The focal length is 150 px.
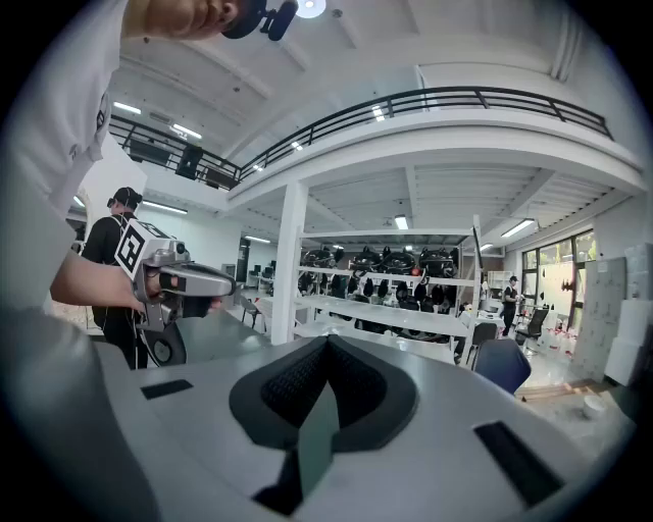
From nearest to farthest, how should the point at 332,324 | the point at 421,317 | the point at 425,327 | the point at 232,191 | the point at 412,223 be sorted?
1. the point at 425,327
2. the point at 421,317
3. the point at 332,324
4. the point at 232,191
5. the point at 412,223

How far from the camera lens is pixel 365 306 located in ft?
6.093

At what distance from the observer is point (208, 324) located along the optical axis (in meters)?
1.810

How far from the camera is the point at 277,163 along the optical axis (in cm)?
210.3

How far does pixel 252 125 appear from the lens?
3.162 m

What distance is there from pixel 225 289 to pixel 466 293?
246.84 inches

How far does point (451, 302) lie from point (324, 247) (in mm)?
1906

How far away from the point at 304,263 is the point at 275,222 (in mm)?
2975

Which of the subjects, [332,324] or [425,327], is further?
[332,324]

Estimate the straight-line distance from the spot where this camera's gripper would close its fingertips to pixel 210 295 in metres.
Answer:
0.159

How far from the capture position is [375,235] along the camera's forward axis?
4.982ft

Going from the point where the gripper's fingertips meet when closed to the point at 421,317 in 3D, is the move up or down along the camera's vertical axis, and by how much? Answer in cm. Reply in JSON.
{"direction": "down", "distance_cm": 55.7}

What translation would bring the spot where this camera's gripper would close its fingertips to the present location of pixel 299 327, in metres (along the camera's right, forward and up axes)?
(-0.385, 1.943, -0.904)

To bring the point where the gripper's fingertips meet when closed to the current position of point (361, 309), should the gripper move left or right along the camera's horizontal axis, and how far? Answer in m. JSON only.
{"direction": "right", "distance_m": 0.400}

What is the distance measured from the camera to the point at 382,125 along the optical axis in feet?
4.072

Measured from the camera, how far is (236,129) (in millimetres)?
3243

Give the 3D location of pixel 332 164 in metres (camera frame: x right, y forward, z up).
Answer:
(0.056, 1.642, 1.118)

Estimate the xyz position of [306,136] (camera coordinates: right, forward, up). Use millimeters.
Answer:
(-350, 2186, 2093)

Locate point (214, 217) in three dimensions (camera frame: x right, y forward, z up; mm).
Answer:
(-3210, 3757, 1206)

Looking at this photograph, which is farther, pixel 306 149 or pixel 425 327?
pixel 306 149

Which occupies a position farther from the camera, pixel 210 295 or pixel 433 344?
pixel 433 344

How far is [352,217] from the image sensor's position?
3.815 metres

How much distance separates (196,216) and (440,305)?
5.437 meters

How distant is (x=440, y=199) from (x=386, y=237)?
1.764 m

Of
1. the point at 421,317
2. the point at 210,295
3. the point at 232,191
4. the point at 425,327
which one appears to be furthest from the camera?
the point at 232,191

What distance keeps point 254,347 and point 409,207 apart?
3491 millimetres

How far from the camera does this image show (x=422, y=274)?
117.4cm
